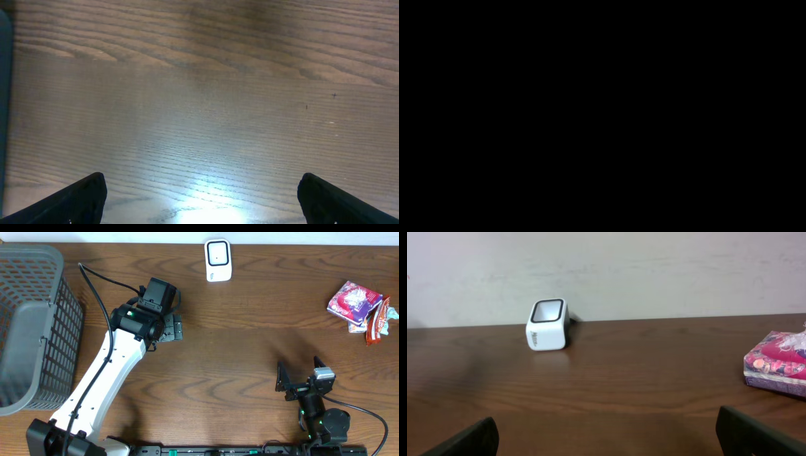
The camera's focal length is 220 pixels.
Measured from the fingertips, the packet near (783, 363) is thirty-two centimetres away.
